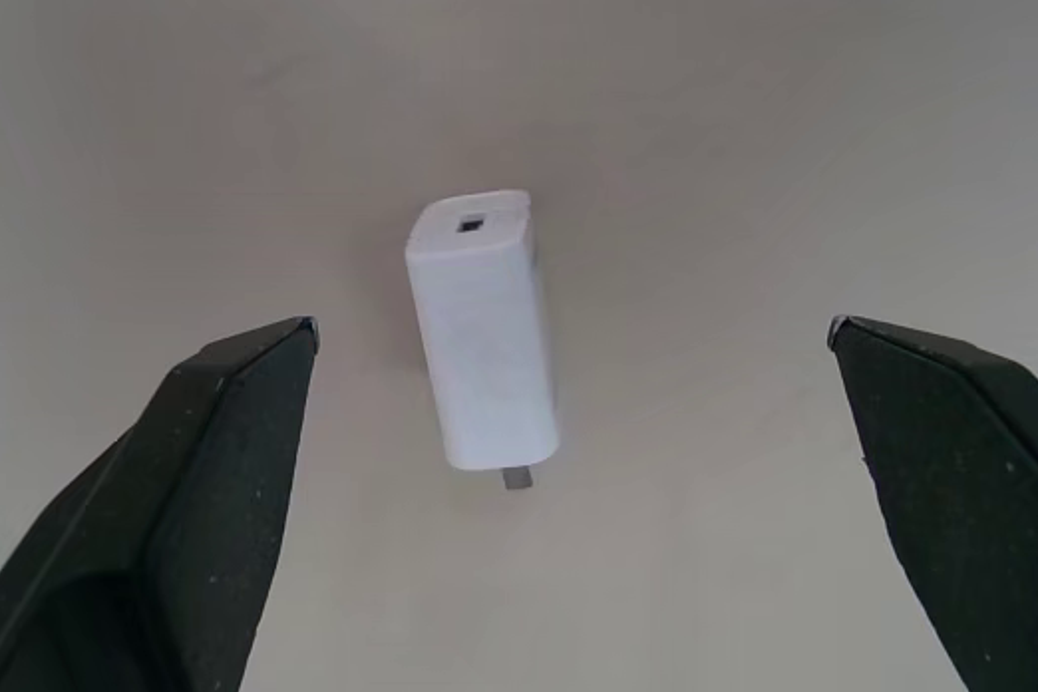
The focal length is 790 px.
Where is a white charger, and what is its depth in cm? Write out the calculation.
Position in the image: (484, 331)
Opposite edges: (463, 195), (498, 471)
Size in pixels = √((498 - 463)² + (471 - 195)²) = 278 px
True size ≈ 5.8 cm
Distance from the camera = focal length × true size / size in pixels = 790 × 5.8 / 278 = 16.5 cm
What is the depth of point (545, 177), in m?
0.168
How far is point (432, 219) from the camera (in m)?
0.162
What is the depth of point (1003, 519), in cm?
6.9
